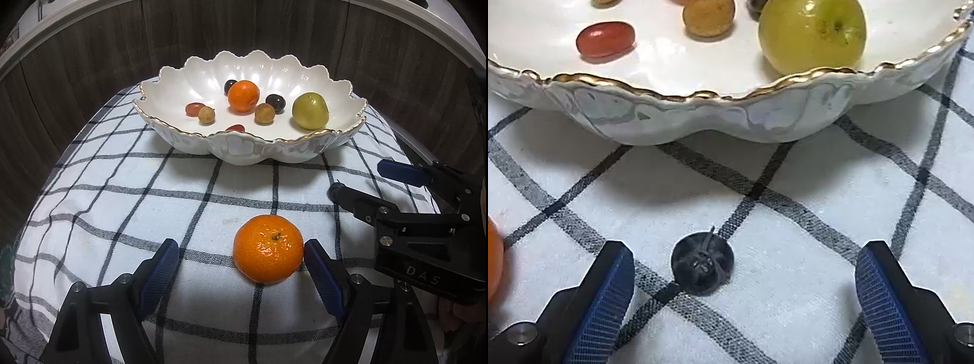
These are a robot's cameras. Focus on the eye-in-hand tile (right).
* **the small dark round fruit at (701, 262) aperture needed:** 0.022 m
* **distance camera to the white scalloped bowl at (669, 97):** 0.120 m
